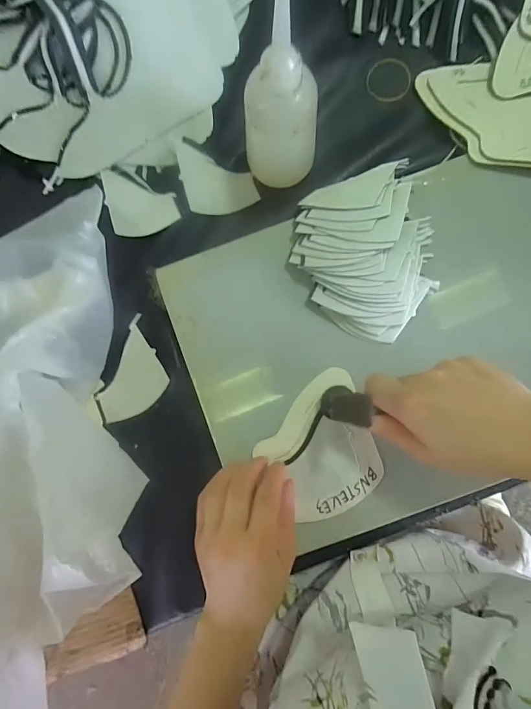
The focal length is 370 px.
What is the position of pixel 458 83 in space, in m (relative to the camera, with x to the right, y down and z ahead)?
(0.186, -0.262, 0.358)

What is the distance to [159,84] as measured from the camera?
1.199 ft

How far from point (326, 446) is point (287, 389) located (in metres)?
0.06

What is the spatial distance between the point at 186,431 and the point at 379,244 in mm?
246

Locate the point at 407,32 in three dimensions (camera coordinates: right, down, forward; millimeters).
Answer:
(143, -323, 372)

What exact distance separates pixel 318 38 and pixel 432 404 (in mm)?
374

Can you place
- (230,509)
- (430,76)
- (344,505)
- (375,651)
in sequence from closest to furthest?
(375,651) → (230,509) → (344,505) → (430,76)

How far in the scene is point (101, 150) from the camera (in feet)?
1.22

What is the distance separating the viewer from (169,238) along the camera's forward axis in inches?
14.54

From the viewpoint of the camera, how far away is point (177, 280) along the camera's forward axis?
0.34 meters

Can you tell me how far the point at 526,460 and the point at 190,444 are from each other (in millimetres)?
273

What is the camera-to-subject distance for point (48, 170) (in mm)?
378

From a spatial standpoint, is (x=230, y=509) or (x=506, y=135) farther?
(x=506, y=135)

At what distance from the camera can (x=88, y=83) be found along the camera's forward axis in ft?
1.14

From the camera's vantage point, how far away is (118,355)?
14.14 inches

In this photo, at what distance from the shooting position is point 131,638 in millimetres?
340

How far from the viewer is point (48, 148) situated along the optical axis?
0.37 meters

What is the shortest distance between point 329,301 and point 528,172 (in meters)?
0.23

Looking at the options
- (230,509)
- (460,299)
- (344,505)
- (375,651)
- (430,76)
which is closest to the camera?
(375,651)

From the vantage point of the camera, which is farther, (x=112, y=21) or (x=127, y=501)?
(x=112, y=21)

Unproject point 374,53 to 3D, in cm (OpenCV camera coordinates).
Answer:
(11.2, -30.8, 37.9)

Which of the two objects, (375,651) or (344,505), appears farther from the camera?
(344,505)

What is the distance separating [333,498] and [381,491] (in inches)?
1.94
